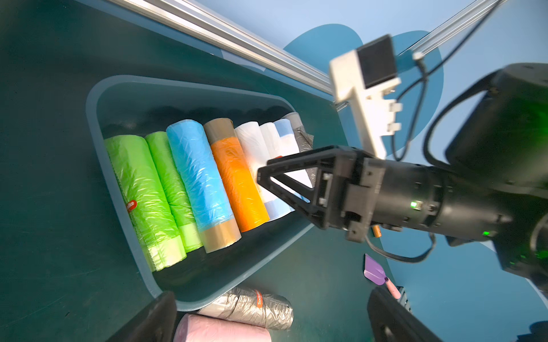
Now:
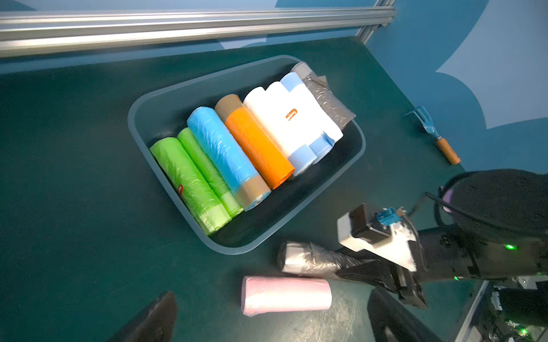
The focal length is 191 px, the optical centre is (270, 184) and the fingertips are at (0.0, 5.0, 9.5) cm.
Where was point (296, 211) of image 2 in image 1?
[258, 266]
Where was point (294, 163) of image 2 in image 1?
[270, 210]
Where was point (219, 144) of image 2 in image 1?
[201, 171]
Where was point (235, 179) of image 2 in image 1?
[207, 216]
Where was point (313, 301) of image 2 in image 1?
out of view
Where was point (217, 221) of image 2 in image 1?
[169, 259]
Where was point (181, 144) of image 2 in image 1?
[148, 148]
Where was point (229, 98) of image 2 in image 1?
[224, 122]
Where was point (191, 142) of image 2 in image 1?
[162, 150]
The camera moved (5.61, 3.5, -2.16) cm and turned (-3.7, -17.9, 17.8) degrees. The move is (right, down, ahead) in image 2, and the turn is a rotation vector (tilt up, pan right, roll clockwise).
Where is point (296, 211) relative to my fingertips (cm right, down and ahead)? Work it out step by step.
Match in image 1: (258, 266)
Lens distortion: small
Without the rotation = (258, 266) rotated by (3.7, 17.9, -17.8) degrees = (342, 246)
Disparity in x = 342 − 296 = 46 px
Pixels from centre = 342 − 270 = 72 px
Depth = (focal length × move right − pixels from centre × move ahead) ÷ disparity = (191 × 5.61 − 72 × (-2.16)) ÷ 46 = (1071.51 − (-155.52)) ÷ 46 = 1227.03 ÷ 46 = 26.7 cm
Right of the camera ≈ 3.6 cm
Down from the camera ≈ 3.6 cm
From the fingertips = (right, down, depth) − fingertips = (3.6, 3.6, 26.7) − (0.0, 5.0, 9.5) = (3.6, -1.4, 17.2) cm
Is that point where the fingertips would close? no
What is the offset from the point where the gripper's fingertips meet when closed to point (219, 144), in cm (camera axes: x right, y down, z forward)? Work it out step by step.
Match in image 1: (201, 171)
Lens distortion: small
Without the rotation = (201, 171) rotated by (3.7, 17.9, -17.8) degrees = (260, 171)
Disparity in x = 260 − 219 = 41 px
Pixels from centre = 260 − 270 = -10 px
Depth = (focal length × move right − pixels from centre × move ahead) ÷ disparity = (191 × 5.61 − (-10) × (-2.16)) ÷ 41 = (1071.51 − 21.6) ÷ 41 = 1049.91 ÷ 41 = 25.6 cm
Right of the camera ≈ -6.7 cm
Down from the camera ≈ -4.9 cm
From the fingertips = (right, down, depth) − fingertips = (-6.7, -4.9, 25.6) − (0.0, 5.0, 9.5) = (-6.7, -9.9, 16.1) cm
Is that point where the fingertips would close? no
